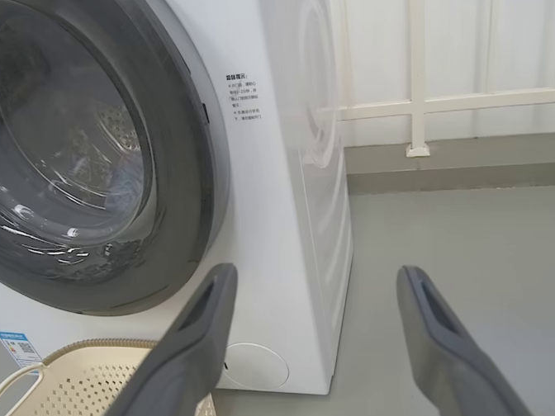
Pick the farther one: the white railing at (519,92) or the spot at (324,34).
the white railing at (519,92)

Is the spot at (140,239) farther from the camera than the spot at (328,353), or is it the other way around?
the spot at (328,353)

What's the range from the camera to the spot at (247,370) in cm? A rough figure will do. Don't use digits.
sixty-one centimetres

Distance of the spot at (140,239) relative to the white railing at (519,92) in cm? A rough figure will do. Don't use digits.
one hundred eleven centimetres

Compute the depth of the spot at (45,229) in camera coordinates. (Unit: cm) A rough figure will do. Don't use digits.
fifty-nine centimetres

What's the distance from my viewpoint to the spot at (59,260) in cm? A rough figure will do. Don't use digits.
fifty-six centimetres

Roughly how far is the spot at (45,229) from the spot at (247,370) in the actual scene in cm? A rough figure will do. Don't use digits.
thirty-six centimetres

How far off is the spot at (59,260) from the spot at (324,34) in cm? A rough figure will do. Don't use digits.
fifty-one centimetres

